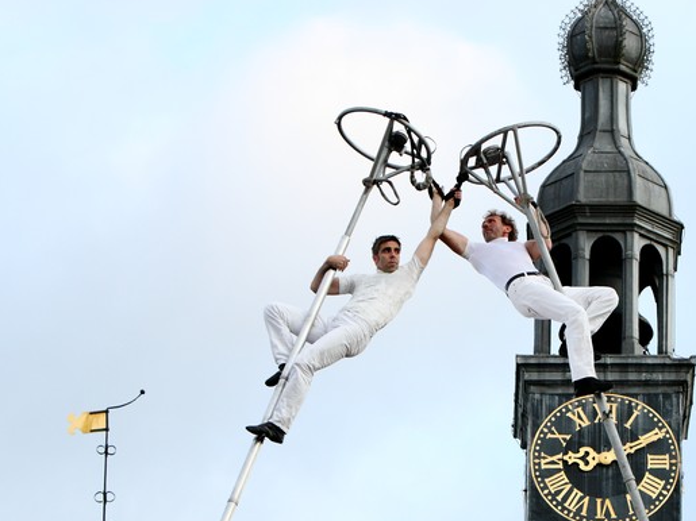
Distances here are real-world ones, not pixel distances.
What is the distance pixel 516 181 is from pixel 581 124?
29.2m

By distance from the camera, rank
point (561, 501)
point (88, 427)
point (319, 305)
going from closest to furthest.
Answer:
1. point (319, 305)
2. point (88, 427)
3. point (561, 501)

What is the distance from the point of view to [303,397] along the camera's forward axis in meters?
36.1

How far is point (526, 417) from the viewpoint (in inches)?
2431

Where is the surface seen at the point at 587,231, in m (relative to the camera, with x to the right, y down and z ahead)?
(3.69, -0.45, 62.89)

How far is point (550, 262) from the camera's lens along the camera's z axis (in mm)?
36629

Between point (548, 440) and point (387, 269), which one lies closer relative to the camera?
point (387, 269)

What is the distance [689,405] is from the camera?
6251 centimetres

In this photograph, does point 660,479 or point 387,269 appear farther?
point 660,479

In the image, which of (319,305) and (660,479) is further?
(660,479)

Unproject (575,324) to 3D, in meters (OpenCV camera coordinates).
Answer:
(2.01, 0.57, 36.15)

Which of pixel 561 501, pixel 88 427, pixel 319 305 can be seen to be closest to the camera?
pixel 319 305

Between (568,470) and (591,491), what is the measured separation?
47 cm

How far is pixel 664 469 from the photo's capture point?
201ft

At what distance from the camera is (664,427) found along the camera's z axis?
6148 cm

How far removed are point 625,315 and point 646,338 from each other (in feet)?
3.99

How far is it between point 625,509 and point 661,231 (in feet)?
15.7

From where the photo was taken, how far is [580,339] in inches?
1421

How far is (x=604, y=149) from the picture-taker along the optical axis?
212 feet

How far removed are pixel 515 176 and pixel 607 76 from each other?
2944 centimetres

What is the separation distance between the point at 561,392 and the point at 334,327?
2549 centimetres

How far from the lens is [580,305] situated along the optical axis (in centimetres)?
3643

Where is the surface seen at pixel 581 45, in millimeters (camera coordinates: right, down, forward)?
(3785, -3490, 66047)
